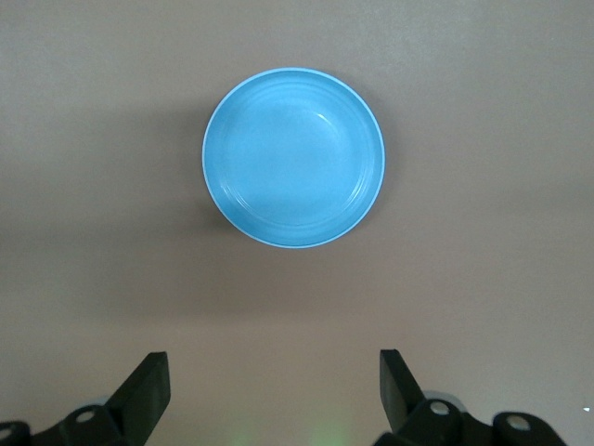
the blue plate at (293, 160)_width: 0.195 m.
